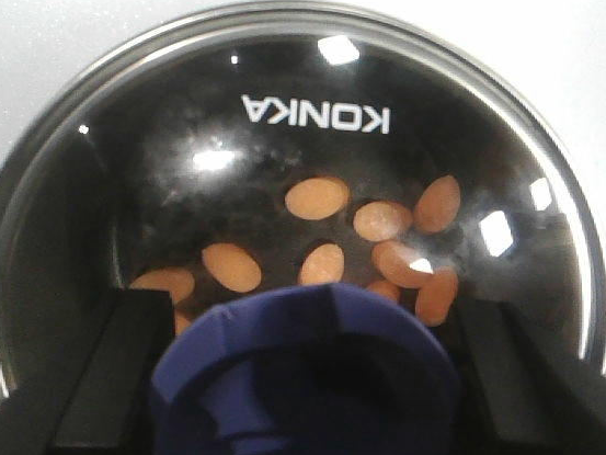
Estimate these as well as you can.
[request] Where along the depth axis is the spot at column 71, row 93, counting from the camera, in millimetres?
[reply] It's 205 mm away.
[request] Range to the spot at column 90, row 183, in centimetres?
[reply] Close to 20.8 cm.
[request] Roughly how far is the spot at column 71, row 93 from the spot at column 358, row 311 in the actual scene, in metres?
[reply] It's about 0.158 m.
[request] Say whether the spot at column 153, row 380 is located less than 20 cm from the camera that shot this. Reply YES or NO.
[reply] YES
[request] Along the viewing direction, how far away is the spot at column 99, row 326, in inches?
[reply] It's about 4.0 in away.
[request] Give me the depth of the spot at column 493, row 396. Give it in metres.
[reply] Around 0.093 m.
